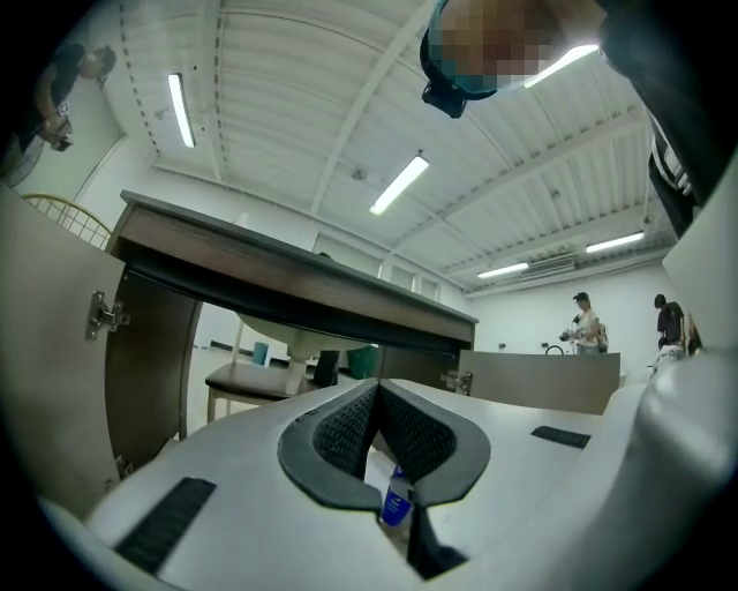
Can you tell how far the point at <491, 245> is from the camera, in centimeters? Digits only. 298.1
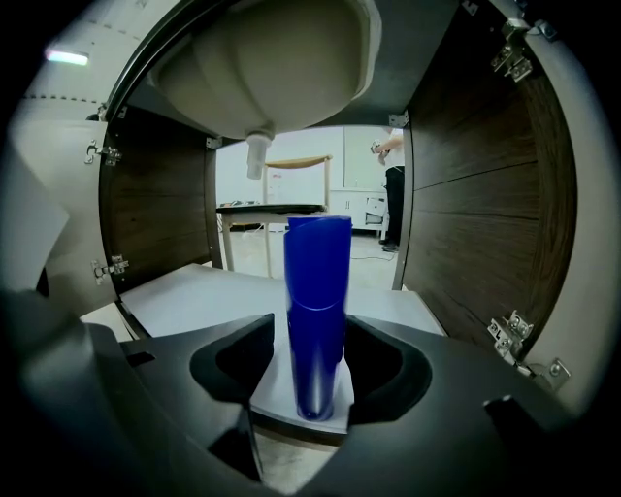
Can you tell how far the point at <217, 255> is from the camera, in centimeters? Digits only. 59.0
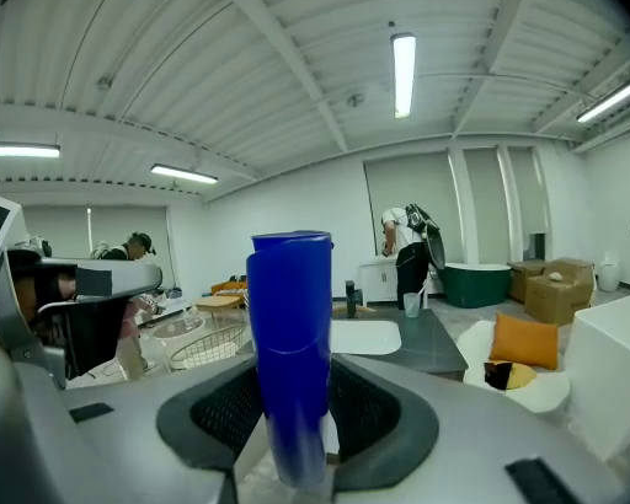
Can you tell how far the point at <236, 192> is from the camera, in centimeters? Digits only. 425.2
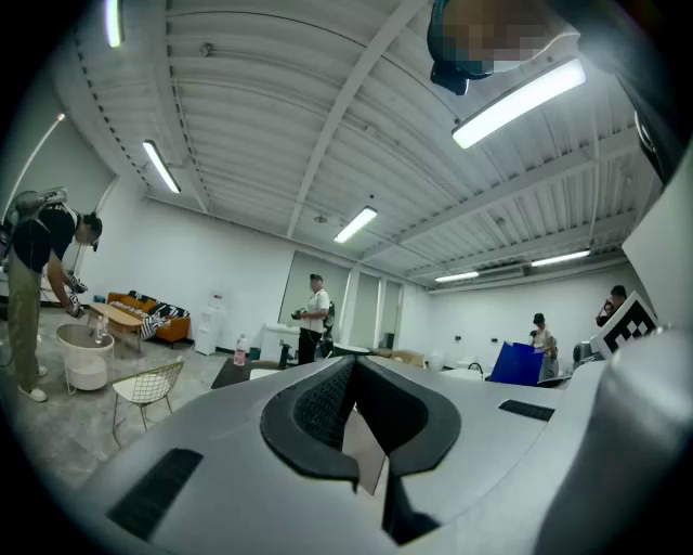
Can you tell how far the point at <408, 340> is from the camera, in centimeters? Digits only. 474.5
